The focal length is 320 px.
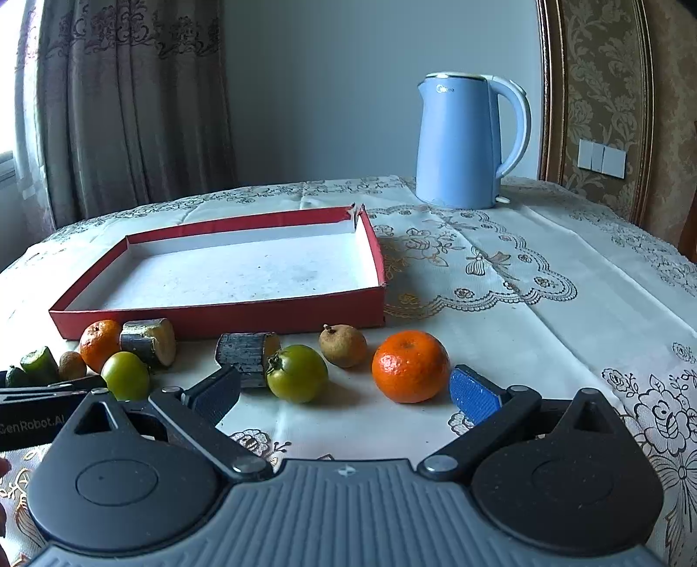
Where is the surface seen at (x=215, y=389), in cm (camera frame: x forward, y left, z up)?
(10.2, 4.4, -3.4)

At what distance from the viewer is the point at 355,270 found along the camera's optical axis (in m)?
0.316

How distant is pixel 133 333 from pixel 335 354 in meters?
0.144

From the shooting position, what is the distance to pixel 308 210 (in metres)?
0.379

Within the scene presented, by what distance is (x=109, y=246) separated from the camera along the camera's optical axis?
0.434m

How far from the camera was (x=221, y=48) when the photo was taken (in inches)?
40.81

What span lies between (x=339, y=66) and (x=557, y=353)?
1195 mm

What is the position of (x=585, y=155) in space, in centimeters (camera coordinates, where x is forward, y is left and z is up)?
(71.5, -71.7, 40.2)

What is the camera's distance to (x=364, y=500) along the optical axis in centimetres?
4.8

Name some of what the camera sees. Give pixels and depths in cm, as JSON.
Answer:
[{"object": "green tomato", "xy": [297, 373], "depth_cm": 16.9}, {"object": "blue kettle", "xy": [468, 144], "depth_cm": 45.1}, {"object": "embroidered tablecloth", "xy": [545, 314], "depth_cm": 24.2}, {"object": "longan", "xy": [343, 346], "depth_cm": 19.7}, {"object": "tray", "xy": [218, 316], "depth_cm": 21.8}]

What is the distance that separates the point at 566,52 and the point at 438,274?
2.996 feet

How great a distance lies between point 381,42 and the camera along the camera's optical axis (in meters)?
0.914

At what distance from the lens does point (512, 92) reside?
15.22 inches

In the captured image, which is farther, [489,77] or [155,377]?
[489,77]

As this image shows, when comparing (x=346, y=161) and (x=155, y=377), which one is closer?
(x=155, y=377)

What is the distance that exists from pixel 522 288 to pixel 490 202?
268 mm

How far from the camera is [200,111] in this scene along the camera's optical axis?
1.074m

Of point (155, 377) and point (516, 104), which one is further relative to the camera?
point (516, 104)
